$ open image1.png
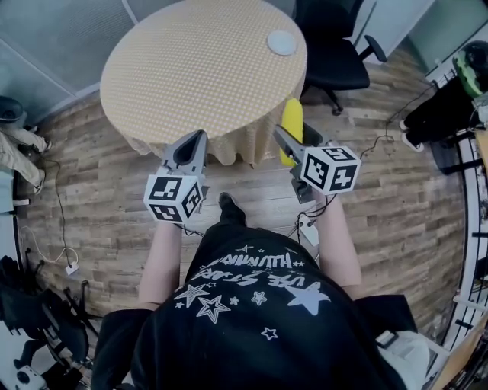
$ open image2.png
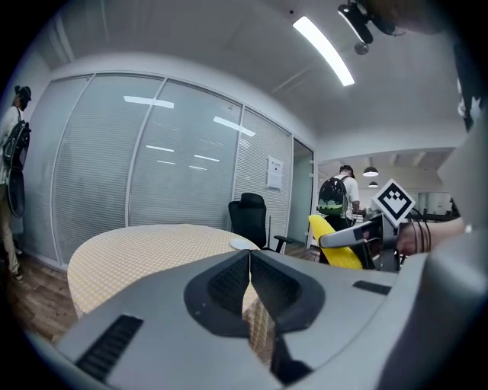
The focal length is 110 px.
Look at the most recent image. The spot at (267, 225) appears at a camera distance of 1.6 m.
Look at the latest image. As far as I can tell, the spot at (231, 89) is 1.3 m from the camera.
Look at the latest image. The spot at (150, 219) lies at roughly 0.9 m from the camera.
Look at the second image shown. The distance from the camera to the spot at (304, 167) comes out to 2.5 m.
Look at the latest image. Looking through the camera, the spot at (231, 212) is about 1.2 m away.
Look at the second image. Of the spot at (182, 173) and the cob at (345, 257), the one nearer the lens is the cob at (345, 257).
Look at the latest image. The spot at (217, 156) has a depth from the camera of 1.2 m.
